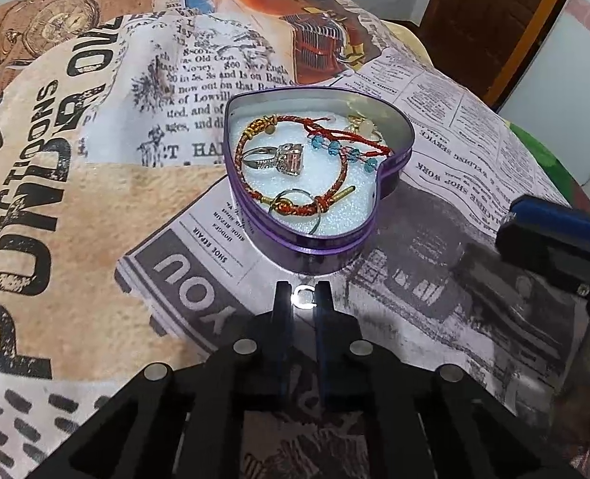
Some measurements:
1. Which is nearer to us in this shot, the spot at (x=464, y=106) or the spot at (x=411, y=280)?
Should be the spot at (x=411, y=280).
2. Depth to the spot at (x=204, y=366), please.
The spot at (x=204, y=366) sits about 72 millimeters away.
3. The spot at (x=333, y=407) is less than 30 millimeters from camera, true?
no
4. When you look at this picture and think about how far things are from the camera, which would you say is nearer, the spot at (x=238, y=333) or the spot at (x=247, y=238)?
The spot at (x=238, y=333) is closer.
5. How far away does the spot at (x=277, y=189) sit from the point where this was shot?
Roughly 126 millimeters.
